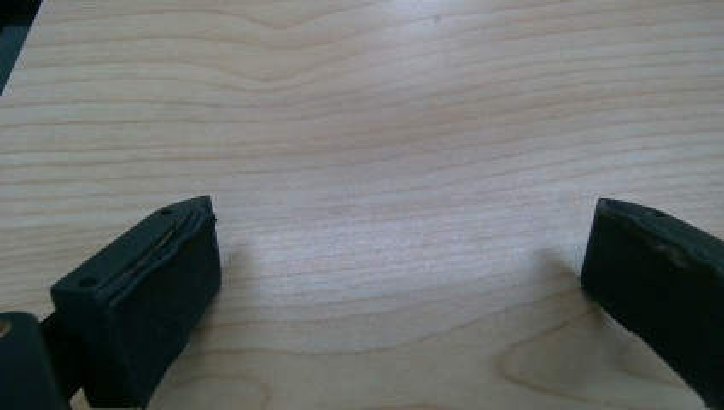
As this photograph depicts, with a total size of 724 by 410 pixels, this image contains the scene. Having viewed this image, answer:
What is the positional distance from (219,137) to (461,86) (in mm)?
78

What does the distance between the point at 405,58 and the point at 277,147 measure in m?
0.05

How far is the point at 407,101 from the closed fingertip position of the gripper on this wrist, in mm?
41

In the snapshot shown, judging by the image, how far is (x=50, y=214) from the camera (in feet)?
0.33

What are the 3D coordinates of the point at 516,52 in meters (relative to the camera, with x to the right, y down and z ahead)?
(0.052, -0.052, 0.125)

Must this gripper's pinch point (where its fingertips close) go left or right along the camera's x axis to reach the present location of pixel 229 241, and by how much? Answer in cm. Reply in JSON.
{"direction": "left", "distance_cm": 4.4}

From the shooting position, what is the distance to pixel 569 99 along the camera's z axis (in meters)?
0.12

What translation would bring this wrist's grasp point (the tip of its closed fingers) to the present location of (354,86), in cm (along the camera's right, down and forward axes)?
(-1.2, -4.6, 0.7)

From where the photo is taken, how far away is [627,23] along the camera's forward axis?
0.13 metres

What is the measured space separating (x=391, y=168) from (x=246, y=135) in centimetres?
4.5

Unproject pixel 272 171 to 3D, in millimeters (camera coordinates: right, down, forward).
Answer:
(-26, -10, 107)

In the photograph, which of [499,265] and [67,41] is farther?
[67,41]

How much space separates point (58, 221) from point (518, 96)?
0.456 feet

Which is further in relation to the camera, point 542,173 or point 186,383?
point 542,173

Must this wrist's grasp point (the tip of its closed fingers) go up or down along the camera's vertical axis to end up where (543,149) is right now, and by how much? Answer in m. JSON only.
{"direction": "up", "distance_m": 0.024}

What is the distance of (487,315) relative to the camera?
9.0cm

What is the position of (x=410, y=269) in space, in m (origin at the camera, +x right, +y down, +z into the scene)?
(0.012, 0.016, 0.095)

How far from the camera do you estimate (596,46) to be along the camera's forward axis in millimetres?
124

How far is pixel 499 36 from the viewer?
128 mm

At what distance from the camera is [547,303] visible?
0.297 feet

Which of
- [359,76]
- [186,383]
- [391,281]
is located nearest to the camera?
[186,383]

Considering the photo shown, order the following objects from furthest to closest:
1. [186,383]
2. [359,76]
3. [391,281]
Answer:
[359,76], [391,281], [186,383]

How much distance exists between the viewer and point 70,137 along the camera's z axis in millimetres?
113

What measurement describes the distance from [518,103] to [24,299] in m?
0.15

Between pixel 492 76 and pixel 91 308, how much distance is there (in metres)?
0.12

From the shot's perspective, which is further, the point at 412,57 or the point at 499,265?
the point at 412,57

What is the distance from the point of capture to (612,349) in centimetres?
8.6
